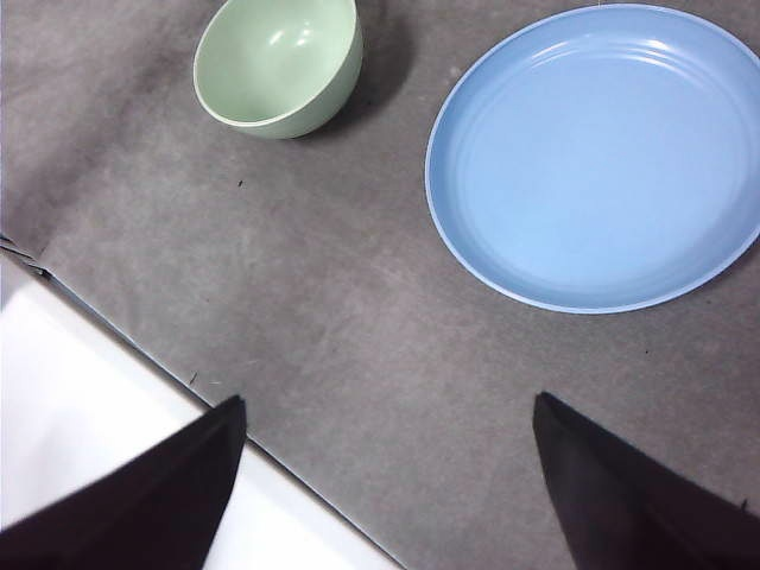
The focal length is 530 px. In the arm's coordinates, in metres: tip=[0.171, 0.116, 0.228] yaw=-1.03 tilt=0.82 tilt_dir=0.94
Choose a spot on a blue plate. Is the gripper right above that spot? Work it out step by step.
Blue plate: at (591, 165)
Where the gripper would land: (528, 462)
Offset right in the picture ≈ 0.055 m
Offset up in the picture ≈ 0.177 m
Picture right, in the arm's axes = (cos(yaw), sin(yaw)) = (cos(-1.03), sin(-1.03)) = (0.515, -0.857)
Picture up, in the arm's axes = (-sin(yaw), cos(yaw)) = (0.857, 0.515)
Move = offset right × picture right + offset up × picture up = 0.055 × (0.515, -0.857) + 0.177 × (0.857, 0.515) = (0.180, 0.044) m
Goal = tip + move = (0.171, 0.116) + (0.180, 0.044) = (0.351, 0.160) m
Length of the move = √(0.180² + 0.044²) = 0.185 m
Lined up (within 0.02 m)? 0.185 ≥ 0.02, so no
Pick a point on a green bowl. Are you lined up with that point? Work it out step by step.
Green bowl: at (278, 62)
Where the gripper would land: (528, 462)
Offset right in the picture ≈ -0.178 m
Offset up in the picture ≈ 0.320 m
Picture right, in the arm's axes = (cos(yaw), sin(yaw)) = (cos(-1.03), sin(-1.03)) = (0.515, -0.857)
Picture up, in the arm's axes = (-sin(yaw), cos(yaw)) = (0.857, 0.515)
Move = offset right × picture right + offset up × picture up = -0.178 × (0.515, -0.857) + 0.320 × (0.857, 0.515) = (0.183, 0.317) m
Goal = tip + move = (0.171, 0.116) + (0.183, 0.317) = (0.354, 0.433) m
Length of the move = √(0.183² + 0.317²) = 0.366 m
Lined up (within 0.02 m)? 0.366 ≥ 0.02, so no
